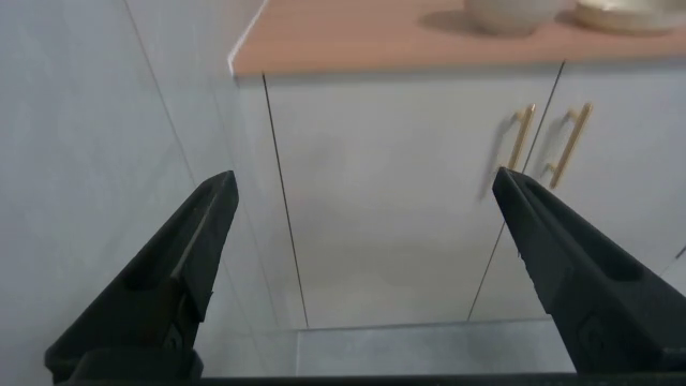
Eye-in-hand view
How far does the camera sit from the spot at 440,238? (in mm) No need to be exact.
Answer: Approximately 643mm.
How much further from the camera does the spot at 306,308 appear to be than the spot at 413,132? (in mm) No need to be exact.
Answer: That's about 343mm.
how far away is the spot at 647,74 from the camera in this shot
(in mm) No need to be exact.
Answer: The depth is 435mm.
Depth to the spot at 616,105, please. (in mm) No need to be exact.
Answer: Close to 462mm.
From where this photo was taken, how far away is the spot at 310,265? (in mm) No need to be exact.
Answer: The camera is 709mm from the spot at 310,265.
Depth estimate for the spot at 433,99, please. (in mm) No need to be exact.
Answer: Roughly 442mm.
